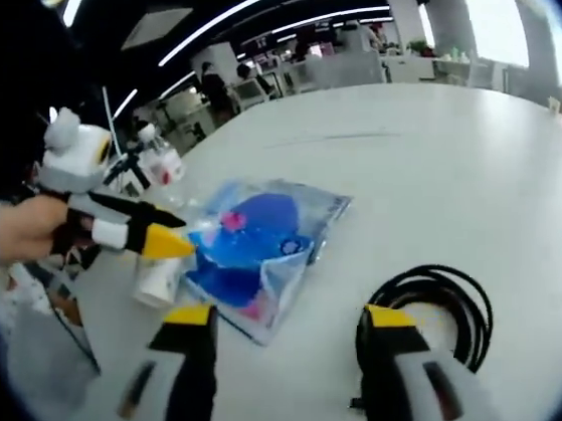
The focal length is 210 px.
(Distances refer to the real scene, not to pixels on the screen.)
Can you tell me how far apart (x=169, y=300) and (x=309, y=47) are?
3.160 metres

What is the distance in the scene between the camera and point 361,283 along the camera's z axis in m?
0.166

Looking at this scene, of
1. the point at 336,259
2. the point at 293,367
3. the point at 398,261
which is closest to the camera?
the point at 293,367

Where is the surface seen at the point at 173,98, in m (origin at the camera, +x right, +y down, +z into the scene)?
(-2.895, -3.011, 4.548)

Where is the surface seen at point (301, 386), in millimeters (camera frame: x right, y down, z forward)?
(14, 130, 115)

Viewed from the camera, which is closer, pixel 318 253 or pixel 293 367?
pixel 293 367

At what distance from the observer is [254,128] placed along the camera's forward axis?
672 millimetres

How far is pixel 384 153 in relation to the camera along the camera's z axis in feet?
1.004

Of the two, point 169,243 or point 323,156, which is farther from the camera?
point 323,156

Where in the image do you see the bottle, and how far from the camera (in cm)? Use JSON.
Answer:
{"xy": [156, 158], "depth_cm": 31.7}

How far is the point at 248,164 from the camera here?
0.442 meters

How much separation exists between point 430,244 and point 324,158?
0.771 ft

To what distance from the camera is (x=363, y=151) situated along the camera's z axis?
1.083 feet

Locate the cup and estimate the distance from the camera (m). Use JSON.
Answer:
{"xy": [156, 283], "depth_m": 0.189}

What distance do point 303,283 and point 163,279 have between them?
5.97 inches

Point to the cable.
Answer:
(432,298)

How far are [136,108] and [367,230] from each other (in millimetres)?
6322

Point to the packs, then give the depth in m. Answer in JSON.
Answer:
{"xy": [256, 243], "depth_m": 0.211}

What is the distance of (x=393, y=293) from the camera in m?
0.139

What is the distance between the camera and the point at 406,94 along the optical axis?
528 millimetres

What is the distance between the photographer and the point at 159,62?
3.708 meters
